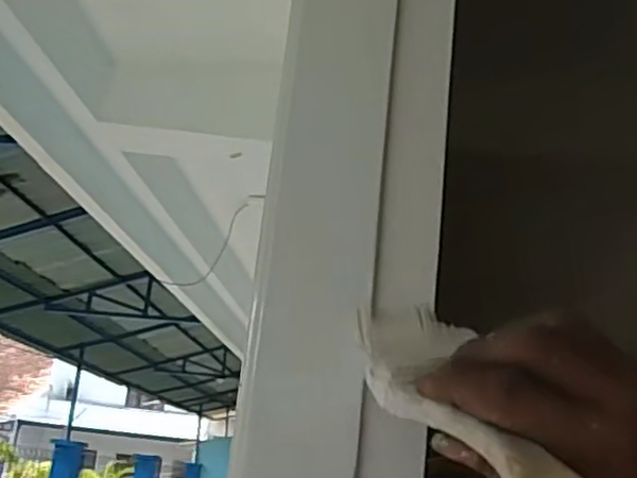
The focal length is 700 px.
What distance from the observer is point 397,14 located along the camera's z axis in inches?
17.63

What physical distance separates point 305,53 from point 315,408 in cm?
21.4

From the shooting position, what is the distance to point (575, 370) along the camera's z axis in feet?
0.85

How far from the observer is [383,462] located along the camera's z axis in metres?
0.36

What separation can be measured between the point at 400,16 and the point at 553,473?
309 millimetres

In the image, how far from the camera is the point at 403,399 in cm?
30.0

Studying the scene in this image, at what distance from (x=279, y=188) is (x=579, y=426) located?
221 millimetres

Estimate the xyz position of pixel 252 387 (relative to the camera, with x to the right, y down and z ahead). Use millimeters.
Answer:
(-36, 81, 374)

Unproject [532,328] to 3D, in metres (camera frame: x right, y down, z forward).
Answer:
(0.086, 0.037, 0.283)

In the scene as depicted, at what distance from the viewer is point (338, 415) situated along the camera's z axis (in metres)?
0.36

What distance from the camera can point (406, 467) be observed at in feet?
1.17

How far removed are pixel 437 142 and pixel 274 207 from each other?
10.4 cm

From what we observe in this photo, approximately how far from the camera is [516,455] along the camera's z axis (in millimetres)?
245

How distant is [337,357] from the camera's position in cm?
37.3

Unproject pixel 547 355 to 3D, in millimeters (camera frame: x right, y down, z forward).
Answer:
(87, 45, 268)

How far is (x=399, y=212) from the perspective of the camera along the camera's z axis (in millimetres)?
409

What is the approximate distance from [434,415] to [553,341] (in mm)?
57

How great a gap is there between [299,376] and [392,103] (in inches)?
6.91
